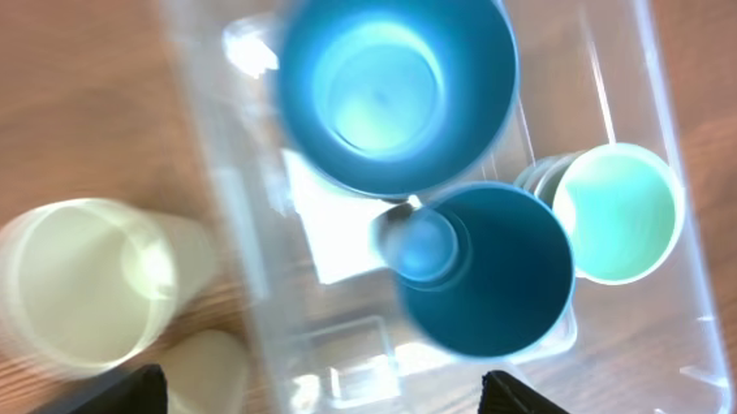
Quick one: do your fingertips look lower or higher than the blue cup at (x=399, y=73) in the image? lower
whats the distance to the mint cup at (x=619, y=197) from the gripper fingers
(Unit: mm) 270 mm
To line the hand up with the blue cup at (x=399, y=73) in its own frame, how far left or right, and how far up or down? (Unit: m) 0.059 m to the right, then 0.039 m up
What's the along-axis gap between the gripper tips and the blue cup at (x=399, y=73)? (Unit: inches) 11.9 in
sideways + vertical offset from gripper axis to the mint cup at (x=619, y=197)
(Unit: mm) 191 mm to the right, then 26 mm down
